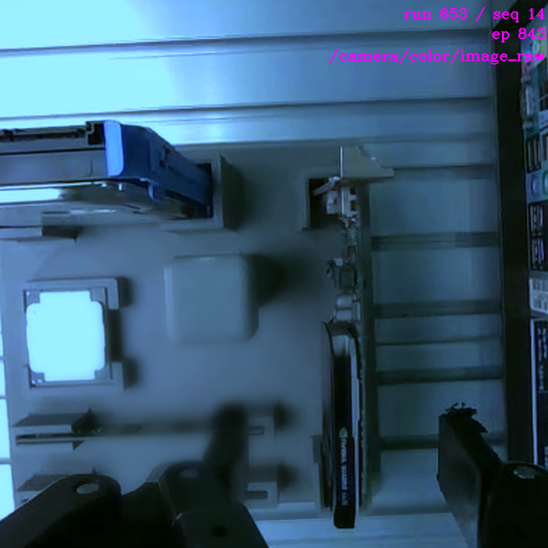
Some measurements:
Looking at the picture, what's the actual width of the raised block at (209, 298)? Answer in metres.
0.028 m

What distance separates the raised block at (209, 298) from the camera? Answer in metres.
0.177 m

